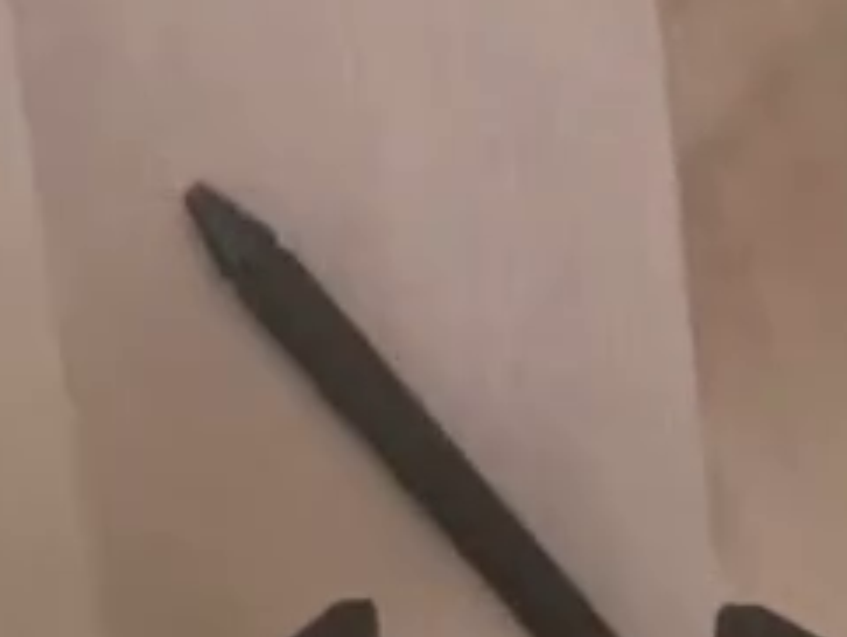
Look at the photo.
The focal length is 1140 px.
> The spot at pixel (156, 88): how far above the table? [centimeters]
0.0
